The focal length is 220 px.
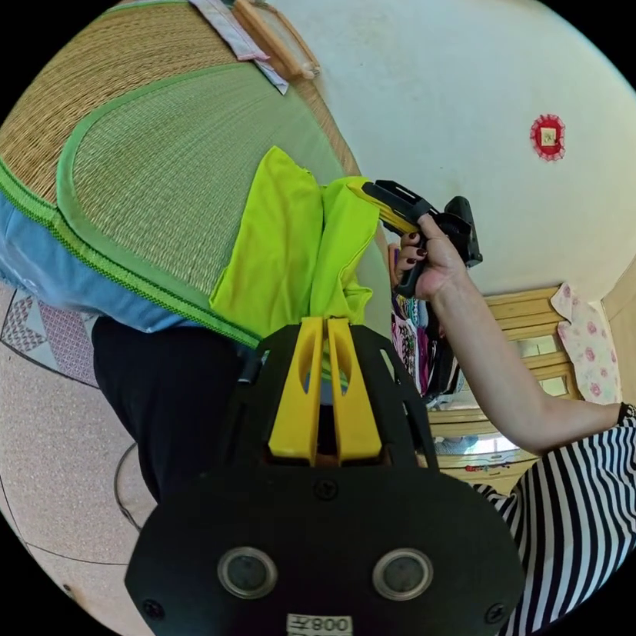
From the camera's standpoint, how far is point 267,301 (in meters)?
0.32

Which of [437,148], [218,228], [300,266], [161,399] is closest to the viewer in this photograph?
[161,399]

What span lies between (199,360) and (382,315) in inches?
42.33

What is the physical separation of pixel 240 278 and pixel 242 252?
0.04m

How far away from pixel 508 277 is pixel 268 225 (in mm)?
2385

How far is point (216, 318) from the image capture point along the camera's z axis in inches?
10.13

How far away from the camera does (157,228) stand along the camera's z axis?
20.0 cm

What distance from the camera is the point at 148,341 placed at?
0.796 ft

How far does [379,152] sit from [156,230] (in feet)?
4.26

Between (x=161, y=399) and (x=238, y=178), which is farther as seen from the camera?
(x=238, y=178)

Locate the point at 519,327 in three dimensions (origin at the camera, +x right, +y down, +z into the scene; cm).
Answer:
(204.8, 6.8, 162.5)

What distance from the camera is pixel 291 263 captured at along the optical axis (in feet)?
1.24

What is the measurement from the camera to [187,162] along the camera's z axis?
9.31 inches

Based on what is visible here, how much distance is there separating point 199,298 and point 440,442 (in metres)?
2.32

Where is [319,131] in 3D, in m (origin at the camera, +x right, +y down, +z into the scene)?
(-0.002, -0.801, 0.740)

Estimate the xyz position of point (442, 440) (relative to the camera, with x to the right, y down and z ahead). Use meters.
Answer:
(1.212, 1.184, 1.694)

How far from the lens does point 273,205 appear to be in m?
0.38

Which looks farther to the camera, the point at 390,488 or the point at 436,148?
the point at 436,148

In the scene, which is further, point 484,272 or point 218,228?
point 484,272

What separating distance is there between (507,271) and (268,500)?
2.45 meters

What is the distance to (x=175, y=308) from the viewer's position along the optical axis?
0.21m

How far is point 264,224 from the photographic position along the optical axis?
350mm

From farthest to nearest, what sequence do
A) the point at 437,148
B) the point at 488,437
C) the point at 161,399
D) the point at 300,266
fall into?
the point at 488,437, the point at 437,148, the point at 300,266, the point at 161,399
